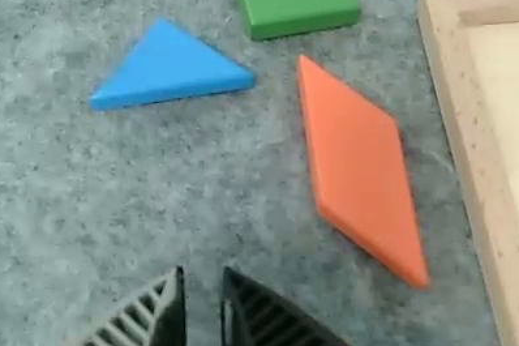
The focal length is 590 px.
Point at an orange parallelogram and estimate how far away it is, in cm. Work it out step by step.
Location: (360, 170)
Endpoints: (312, 181), (405, 162)
Size in pixels = √((405 - 312)² + (181 - 162)²) = 95 px
Actual size ≈ 2.5 cm
Distance = focal length × actual size / size in pixels = 590 × 2.5 / 95 = 15.5 cm
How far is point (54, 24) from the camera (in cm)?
16.9
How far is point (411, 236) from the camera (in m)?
0.148
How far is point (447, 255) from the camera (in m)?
0.153
